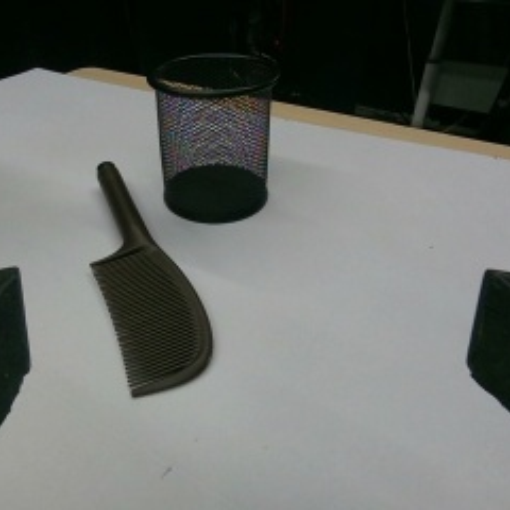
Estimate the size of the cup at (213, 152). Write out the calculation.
Physical size ≈ 12.5 cm
Edge pixels: (213, 54), (213, 222)
Size in pixels = 222 - 54 = 168 px
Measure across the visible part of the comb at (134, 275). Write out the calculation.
Physical size ≈ 4.8 cm
Edge pixels: (100, 286), (175, 263)
Size in pixels = √((175 - 100)² + (286 - 263)²) = 78 px
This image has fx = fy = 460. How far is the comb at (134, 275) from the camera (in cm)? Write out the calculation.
Depth = focal length · physical size / size in pixels = 460 · 4.8 / 78 = 28.3 cm
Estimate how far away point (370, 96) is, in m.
2.045
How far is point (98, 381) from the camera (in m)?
0.233
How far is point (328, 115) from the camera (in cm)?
55.6
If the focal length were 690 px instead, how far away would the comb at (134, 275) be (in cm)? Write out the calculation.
Depth = focal length · physical size / size in pixels = 690 · 4.8 / 78 = 42.5 cm
